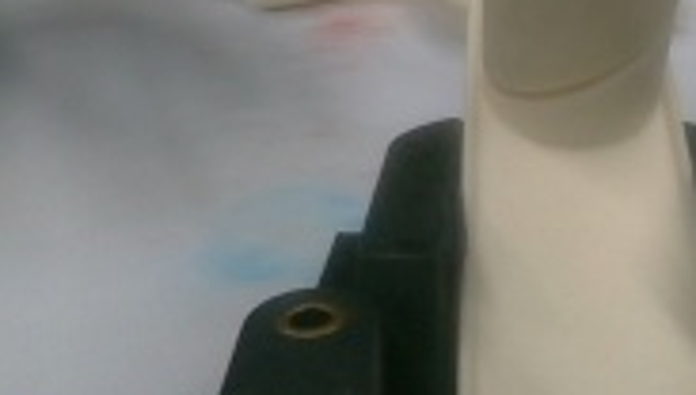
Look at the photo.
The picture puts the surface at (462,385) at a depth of 8.2 cm.
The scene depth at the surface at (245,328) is 7.6 cm.
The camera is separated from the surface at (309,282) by 25.5 cm.
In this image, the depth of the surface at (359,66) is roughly 34.1 cm.
